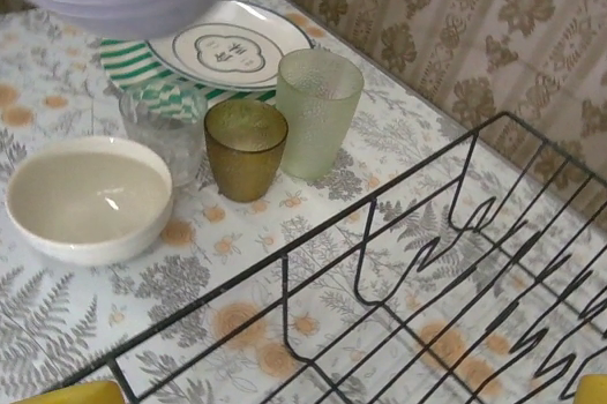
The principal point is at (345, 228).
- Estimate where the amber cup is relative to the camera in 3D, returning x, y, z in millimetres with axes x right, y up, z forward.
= (-95, 93, 430)
